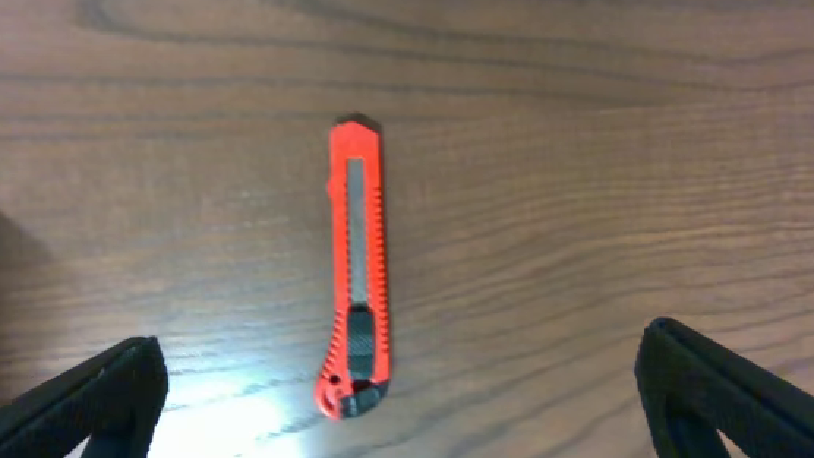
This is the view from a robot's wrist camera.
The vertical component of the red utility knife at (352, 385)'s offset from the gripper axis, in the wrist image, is 11 centimeters down.
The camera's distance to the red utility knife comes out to 24 centimeters.
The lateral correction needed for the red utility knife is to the left.
